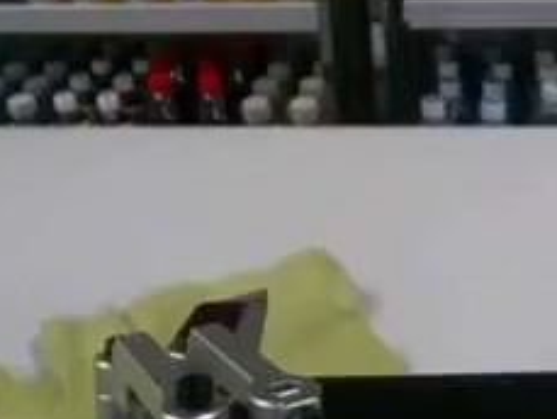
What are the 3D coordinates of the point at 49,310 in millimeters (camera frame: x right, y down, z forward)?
(-115, 50, 446)

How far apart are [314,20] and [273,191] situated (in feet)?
1.910

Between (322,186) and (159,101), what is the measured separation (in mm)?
714

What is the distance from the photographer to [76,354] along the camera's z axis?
408 millimetres

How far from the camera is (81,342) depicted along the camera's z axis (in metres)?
0.413

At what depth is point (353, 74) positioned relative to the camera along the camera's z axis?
0.985m

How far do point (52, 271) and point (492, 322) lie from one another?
0.243m

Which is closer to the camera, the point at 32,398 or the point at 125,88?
the point at 32,398

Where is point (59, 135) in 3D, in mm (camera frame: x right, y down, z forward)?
(-156, -55, 616)

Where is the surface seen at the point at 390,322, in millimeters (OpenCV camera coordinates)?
(56, 55, 399)

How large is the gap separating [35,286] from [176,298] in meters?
0.084

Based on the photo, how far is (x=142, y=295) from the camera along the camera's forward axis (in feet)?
1.460

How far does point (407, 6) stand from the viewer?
0.985 m

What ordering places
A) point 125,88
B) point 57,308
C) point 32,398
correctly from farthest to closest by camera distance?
point 125,88 > point 57,308 > point 32,398

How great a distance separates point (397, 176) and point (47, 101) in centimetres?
89.9

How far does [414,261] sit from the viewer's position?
437 mm

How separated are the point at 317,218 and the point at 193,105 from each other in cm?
75.5

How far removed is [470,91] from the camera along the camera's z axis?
1.154 metres

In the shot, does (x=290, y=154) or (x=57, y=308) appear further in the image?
(x=290, y=154)

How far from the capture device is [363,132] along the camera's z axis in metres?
0.564

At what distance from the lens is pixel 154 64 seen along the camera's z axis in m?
1.228

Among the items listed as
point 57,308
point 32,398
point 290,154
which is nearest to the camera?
point 32,398
